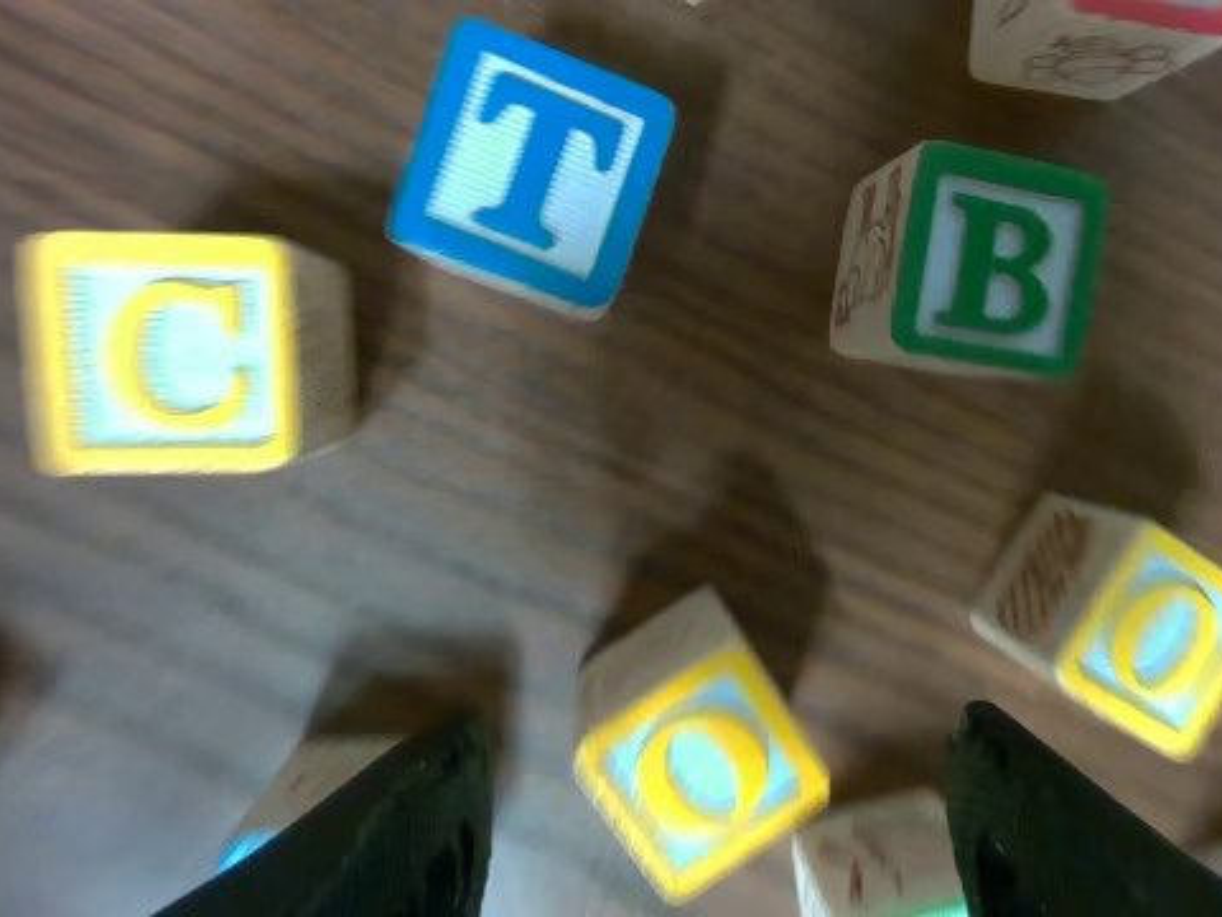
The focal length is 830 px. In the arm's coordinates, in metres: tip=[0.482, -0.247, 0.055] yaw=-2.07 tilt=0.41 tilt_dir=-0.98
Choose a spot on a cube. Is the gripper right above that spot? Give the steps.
Cube: pixel (698, 767)
Spot straight below the gripper: (673, 676)
Gap right in the picture ≈ 0.003 m
Gap up in the picture ≈ -0.013 m
Picture right, in the arm's axes = (cos(yaw), sin(yaw)) = (cos(-2.07), sin(-2.07)) = (-0.479, -0.878)
Picture up, in the arm's axes = (-sin(yaw), cos(yaw)) = (0.878, -0.479)
Move = gap right × picture right + gap up × picture up = 0.003 × (-0.479, -0.878) + (-0.013) × (0.878, -0.479) = (-0.013, 0.004) m
New position = tip + move = (0.482, -0.247) + (-0.013, 0.004) = (0.469, -0.243) m
Distance to move = √((-0.013)² + 0.004²) = 0.014 m
Lined up (within 0.02 m)? 0.014 < 0.02, so yes
